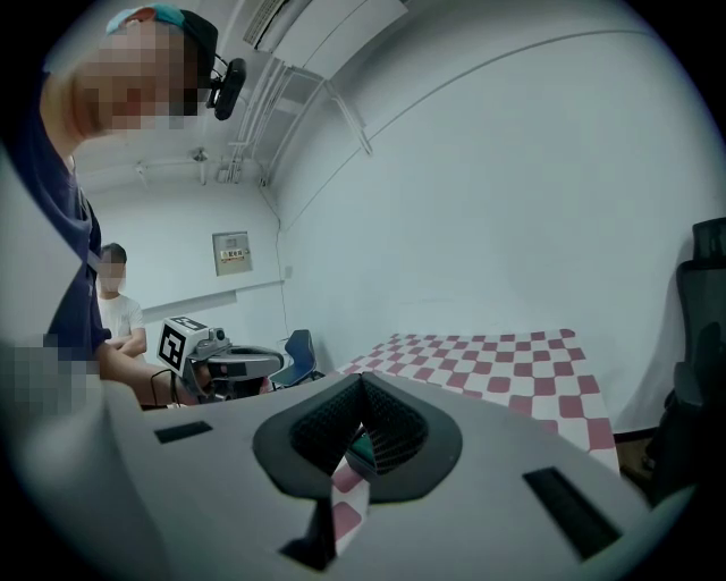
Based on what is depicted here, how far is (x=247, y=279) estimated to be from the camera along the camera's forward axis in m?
1.99

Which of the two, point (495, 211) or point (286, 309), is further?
point (286, 309)

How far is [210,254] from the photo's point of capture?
5.559ft

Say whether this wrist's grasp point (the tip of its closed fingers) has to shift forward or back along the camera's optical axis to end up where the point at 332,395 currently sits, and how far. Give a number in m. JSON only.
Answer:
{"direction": "back", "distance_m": 0.026}

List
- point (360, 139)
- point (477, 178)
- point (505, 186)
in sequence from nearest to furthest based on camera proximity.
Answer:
point (505, 186) → point (477, 178) → point (360, 139)

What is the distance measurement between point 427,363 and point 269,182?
10.060ft

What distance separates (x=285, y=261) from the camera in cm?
227.9

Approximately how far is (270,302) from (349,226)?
163.6cm

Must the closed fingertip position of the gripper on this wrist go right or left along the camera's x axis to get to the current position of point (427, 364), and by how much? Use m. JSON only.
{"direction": "right", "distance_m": 0.276}

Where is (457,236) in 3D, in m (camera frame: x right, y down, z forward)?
(0.466, -0.257, 0.768)

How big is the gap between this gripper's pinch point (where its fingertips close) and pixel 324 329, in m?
1.85

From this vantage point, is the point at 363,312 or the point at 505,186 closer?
the point at 505,186

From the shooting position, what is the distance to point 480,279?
0.73 m

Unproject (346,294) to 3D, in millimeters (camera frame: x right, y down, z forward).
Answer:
(-146, 52, 1463)

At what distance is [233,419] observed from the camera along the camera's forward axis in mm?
47

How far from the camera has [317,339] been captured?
205.7 centimetres

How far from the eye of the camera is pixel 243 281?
195.2 centimetres

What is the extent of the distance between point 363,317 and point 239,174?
102.34 inches

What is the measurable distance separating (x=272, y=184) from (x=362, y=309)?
2.42m

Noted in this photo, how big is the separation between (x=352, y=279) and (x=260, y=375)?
1.21 metres

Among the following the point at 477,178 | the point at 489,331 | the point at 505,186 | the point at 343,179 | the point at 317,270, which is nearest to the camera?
the point at 505,186

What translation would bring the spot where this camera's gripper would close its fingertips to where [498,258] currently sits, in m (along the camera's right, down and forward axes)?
(0.619, -0.190, 0.547)

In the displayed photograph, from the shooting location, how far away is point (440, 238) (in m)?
0.83

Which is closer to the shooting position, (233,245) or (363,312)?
(363,312)

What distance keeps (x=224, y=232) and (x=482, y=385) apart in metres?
2.81

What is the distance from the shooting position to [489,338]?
0.69 meters

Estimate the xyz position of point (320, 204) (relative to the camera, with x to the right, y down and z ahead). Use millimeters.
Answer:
(-407, -792, 1504)
